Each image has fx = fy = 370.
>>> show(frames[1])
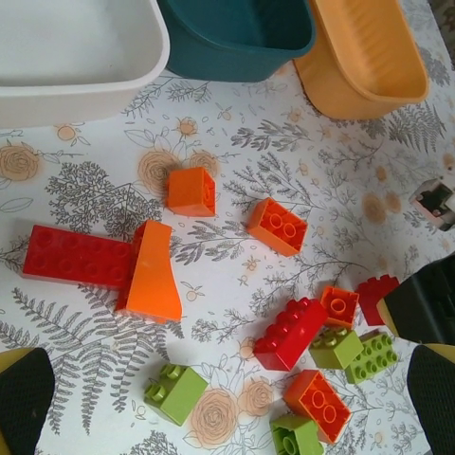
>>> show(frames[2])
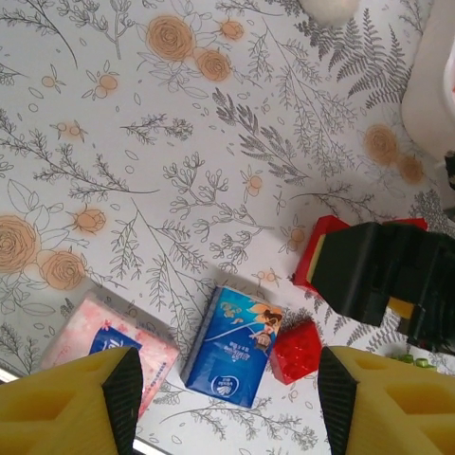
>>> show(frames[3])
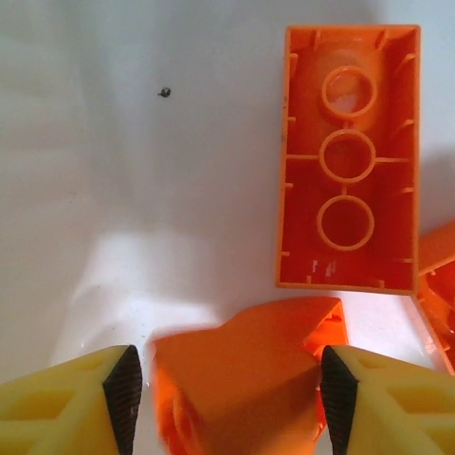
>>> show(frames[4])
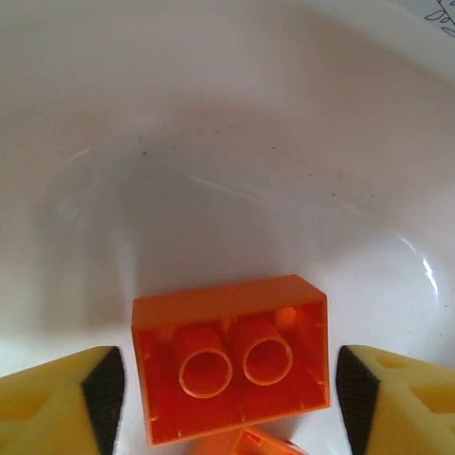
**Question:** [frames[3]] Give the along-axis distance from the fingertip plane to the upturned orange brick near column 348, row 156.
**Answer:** 0.8 inches.

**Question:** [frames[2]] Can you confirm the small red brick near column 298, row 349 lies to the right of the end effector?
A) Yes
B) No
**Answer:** A

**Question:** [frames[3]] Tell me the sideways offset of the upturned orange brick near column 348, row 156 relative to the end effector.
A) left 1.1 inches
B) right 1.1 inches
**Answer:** B

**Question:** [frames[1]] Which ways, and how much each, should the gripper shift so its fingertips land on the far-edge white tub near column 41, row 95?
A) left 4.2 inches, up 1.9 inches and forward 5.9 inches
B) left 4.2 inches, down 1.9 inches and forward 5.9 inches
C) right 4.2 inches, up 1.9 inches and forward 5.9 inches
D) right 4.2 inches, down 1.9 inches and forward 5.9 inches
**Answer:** A

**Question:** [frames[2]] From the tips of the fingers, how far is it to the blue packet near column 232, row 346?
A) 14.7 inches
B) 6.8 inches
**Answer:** B

